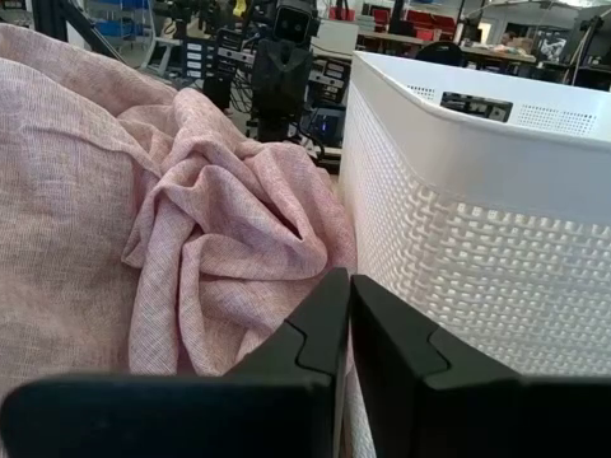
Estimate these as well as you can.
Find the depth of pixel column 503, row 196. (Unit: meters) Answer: Around 0.12 m
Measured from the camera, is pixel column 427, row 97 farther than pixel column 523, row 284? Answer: Yep
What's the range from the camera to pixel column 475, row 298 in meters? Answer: Around 0.14 m
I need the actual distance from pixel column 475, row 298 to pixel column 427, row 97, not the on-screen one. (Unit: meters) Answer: Around 0.35 m
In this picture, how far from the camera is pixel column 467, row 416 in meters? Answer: Around 0.04 m
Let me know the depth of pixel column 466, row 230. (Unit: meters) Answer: Around 0.13 m
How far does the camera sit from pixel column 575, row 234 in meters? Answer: Around 0.13 m
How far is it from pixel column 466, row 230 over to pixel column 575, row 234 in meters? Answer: Around 0.03 m
